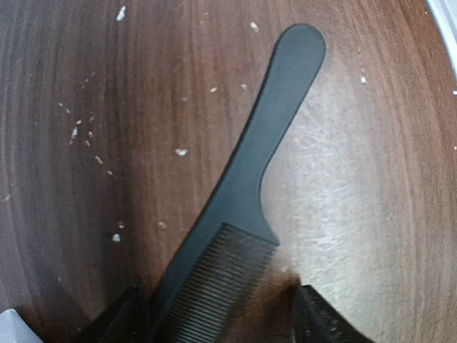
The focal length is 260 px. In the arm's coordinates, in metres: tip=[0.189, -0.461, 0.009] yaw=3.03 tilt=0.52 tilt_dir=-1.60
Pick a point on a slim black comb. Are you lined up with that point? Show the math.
Slim black comb: at (210, 277)
Going straight down, the gripper lands at: (221, 299)
Error right in the picture ≈ -0.004 m
Error up in the picture ≈ 0.010 m
Picture right, in the arm's axes = (cos(yaw), sin(yaw)) = (cos(3.03), sin(3.03)) = (-0.994, 0.111)
Picture up, in the arm's axes = (-sin(yaw), cos(yaw)) = (-0.111, -0.994)
Move = error right × picture right + error up × picture up = -0.004 × (-0.994, 0.111) + 0.010 × (-0.111, -0.994) = (0.003, -0.010) m
Goal = tip + move = (0.189, -0.461) + (0.003, -0.010) = (0.192, -0.471) m
Distance to move = √(0.003² + (-0.010)²) = 0.010 m
Lined up (within 0.02 m)? 0.010 < 0.02, so yes
